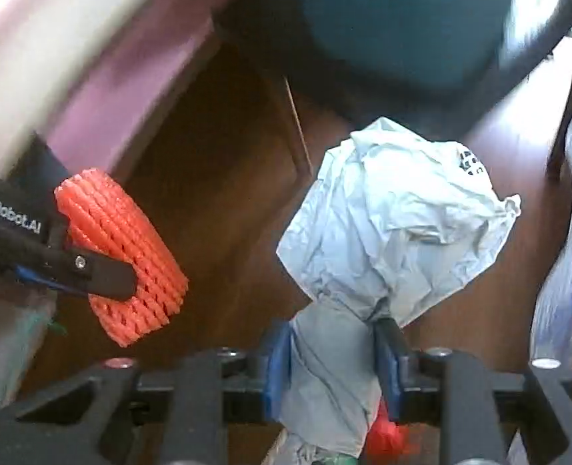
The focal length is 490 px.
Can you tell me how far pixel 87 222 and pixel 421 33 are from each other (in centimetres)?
32.3

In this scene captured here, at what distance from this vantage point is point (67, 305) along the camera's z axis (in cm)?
103.0

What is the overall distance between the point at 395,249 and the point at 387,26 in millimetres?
345

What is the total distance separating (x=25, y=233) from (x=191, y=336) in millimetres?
790

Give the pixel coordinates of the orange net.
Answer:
(126, 255)

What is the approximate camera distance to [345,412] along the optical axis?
0.129 meters

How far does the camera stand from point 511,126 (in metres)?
0.948

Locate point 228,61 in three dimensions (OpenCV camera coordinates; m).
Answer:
(-0.160, -0.453, 1.268)

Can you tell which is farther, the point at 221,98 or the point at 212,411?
the point at 221,98

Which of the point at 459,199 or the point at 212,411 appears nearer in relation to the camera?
the point at 212,411

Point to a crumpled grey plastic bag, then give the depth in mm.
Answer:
(393, 221), 129 mm

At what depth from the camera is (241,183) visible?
1055 millimetres

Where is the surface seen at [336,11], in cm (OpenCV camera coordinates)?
(4.5, -20.9, 43.7)

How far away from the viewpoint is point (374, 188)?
13.2cm

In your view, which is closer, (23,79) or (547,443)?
(547,443)

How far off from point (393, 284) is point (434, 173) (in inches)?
1.27

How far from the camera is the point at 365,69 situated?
48.4cm

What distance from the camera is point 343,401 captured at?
128 mm

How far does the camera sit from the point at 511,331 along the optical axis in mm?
768
